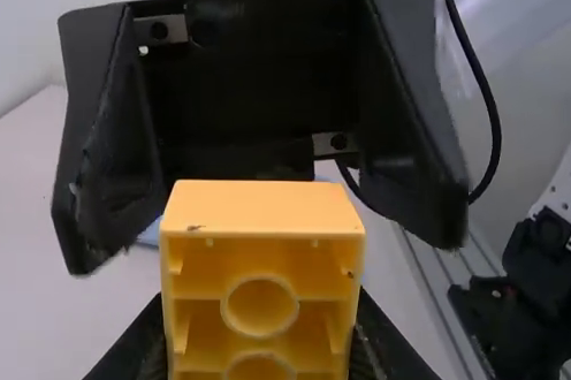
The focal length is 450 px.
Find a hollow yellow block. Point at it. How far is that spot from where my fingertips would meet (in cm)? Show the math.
Where the fingertips would meet: at (250, 313), depth ~ 9.5 cm
Hollow yellow block: at (263, 256), depth ~ 7.2 cm
Ahead = object depth - fingertip depth = 7.2 - 9.5 = -2.3 cm
Right of the fingertips ~ 0.2 cm
Down from the fingertips ~ -1.8 cm
Distance = sqrt(ahead**2 + right**2 + down**2) = sqrt((-2.3)**2 + 0.2**2 + (-1.8)**2) = 2.9 cm
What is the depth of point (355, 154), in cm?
15.6
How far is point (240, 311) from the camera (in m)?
0.076
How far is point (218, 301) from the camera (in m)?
0.076
